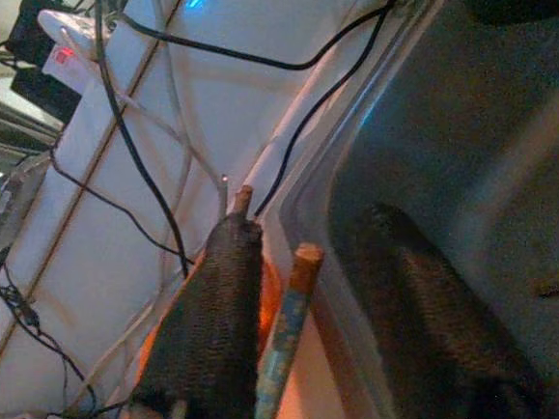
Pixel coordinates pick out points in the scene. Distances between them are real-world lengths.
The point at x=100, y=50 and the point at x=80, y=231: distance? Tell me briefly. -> Straight line: 200 millimeters.
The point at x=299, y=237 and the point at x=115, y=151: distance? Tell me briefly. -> Straight line: 220 millimeters.
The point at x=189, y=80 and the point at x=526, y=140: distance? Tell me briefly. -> Straight line: 334 millimeters.
